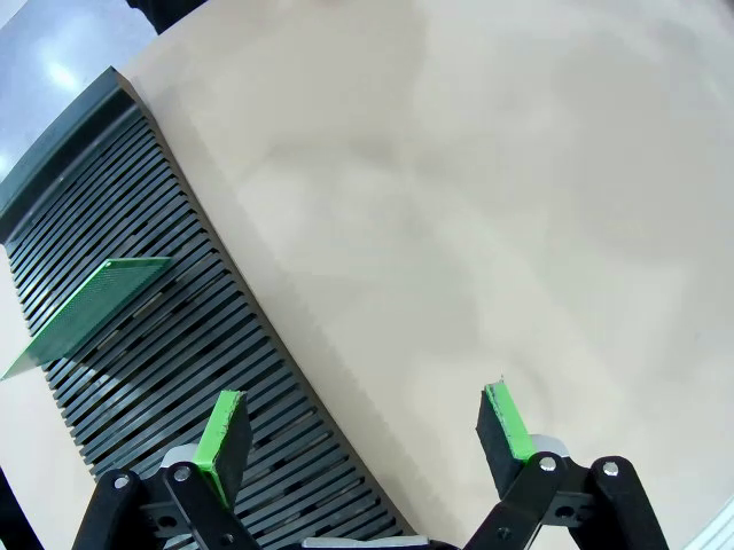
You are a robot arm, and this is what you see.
Give me the range from the camera to the PCB at pixel (86,313).

It's roughly 21.0 centimetres from the lens.

Quick one: depth of the black slotted rack at pixel (173,345)?

Its depth is about 23.9 centimetres.

Tell me how far it is between the point at (486,105) and the PCB at pixel (86,313).

Looks like 28.9 centimetres.

how far the point at (205,117) from the black slotted rack at pixel (173,345)

16.8 centimetres

Which sits in front relative to the camera, the point at (486,105) or the point at (301,516)?

Looks like the point at (301,516).

Which object has the greater depth, the point at (418,427) or the point at (205,117)?

The point at (205,117).

i need the depth for the point at (123,478)

That's 8.6 centimetres.

